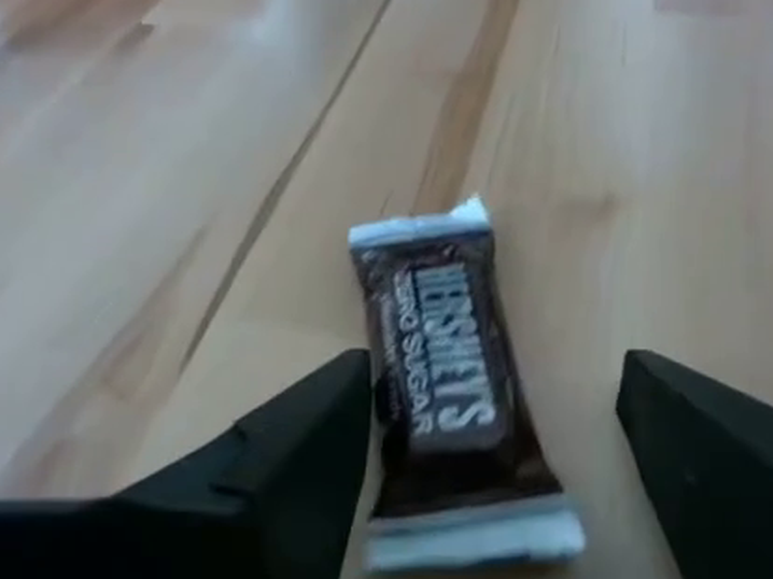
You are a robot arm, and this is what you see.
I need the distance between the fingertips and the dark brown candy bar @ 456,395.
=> About 1.1 centimeters.
